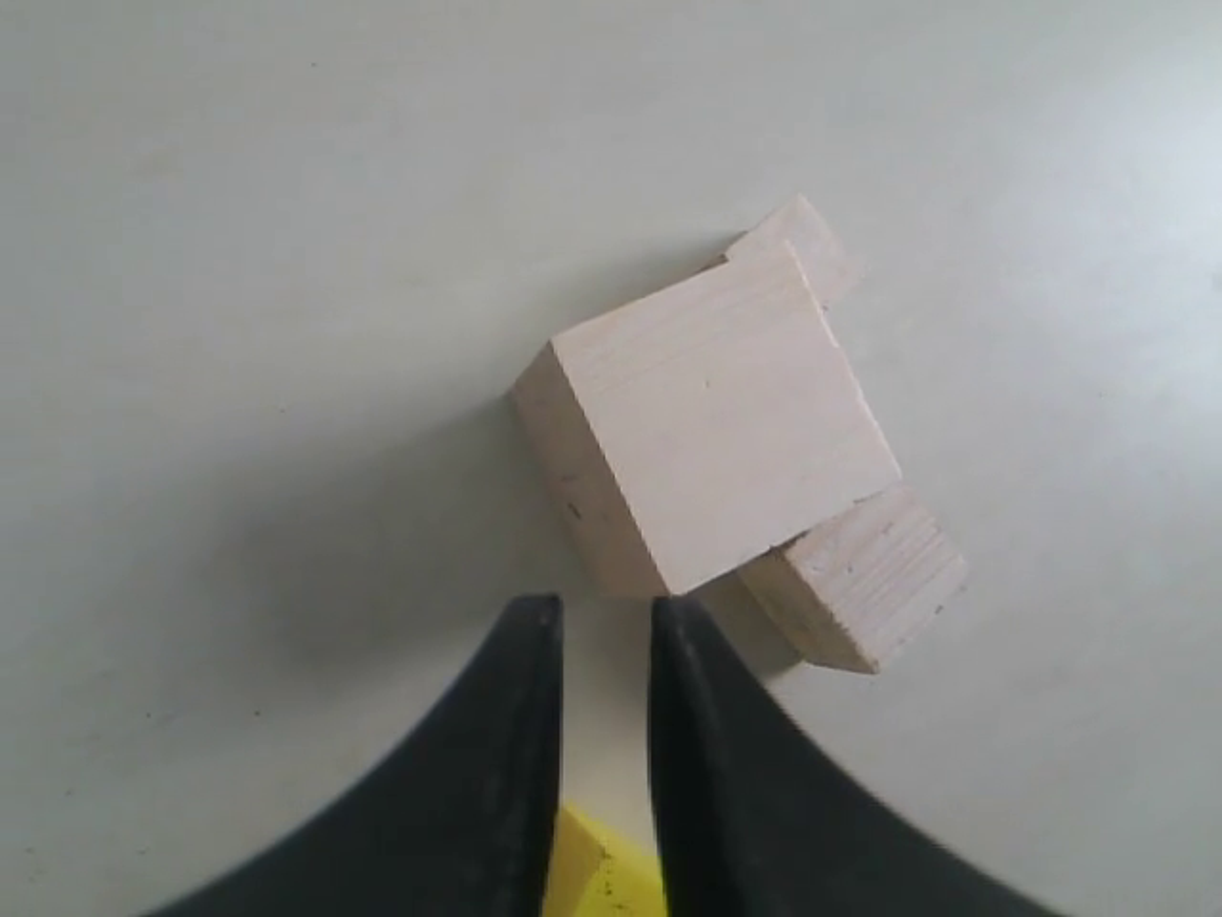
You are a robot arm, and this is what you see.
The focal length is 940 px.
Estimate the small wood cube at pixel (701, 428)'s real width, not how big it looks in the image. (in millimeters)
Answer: Looks like 101 millimeters.
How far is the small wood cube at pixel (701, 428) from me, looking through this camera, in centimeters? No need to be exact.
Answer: Somewhere near 26 centimeters.
